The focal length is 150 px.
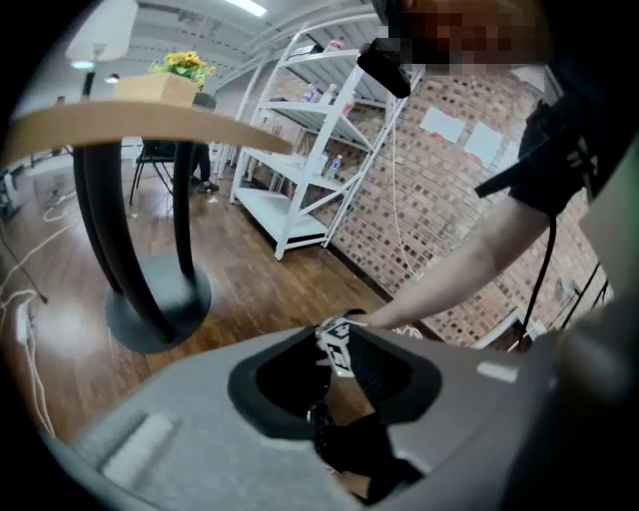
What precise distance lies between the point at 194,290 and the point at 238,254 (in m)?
0.40

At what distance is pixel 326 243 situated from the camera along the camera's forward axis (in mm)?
1464

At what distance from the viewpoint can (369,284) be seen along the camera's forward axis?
1.28 metres

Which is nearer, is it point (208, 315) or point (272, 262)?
point (208, 315)

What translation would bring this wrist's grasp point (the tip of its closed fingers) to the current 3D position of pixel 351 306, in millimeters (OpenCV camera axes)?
(185, 306, 913)

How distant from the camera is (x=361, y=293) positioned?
3.874 ft

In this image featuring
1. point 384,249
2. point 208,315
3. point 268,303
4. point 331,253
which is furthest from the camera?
point 331,253

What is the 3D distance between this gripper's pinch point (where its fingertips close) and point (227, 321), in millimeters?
722

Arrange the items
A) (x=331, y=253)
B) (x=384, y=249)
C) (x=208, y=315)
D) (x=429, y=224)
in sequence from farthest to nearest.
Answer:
1. (x=331, y=253)
2. (x=384, y=249)
3. (x=429, y=224)
4. (x=208, y=315)

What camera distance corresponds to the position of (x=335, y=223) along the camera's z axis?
53.49 inches

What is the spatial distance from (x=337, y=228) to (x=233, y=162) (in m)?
2.81

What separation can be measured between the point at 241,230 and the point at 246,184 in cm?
136.0

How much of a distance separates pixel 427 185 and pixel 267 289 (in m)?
1.26

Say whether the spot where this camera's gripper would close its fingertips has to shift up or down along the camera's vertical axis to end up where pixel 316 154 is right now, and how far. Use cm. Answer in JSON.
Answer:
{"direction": "up", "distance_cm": 58.9}

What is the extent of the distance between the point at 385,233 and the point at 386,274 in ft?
1.14

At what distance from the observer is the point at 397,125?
872 millimetres

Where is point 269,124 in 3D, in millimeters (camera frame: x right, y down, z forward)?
(-788, -1877, 1668)

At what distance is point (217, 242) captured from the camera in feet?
3.10

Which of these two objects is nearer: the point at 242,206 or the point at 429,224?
the point at 429,224

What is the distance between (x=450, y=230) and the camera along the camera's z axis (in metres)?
0.84

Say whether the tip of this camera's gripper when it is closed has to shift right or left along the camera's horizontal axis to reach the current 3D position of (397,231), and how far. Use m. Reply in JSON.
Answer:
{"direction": "right", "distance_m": 0.538}

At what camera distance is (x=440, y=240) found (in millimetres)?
897

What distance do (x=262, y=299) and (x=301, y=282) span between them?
29.9 centimetres

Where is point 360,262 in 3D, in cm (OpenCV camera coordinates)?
(32.4, 6.3, 132.2)

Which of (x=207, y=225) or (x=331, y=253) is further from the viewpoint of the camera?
(x=331, y=253)

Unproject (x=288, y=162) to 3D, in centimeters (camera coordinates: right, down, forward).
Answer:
(-25.9, -66.8, 95.5)

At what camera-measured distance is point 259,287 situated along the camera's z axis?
82.9 cm
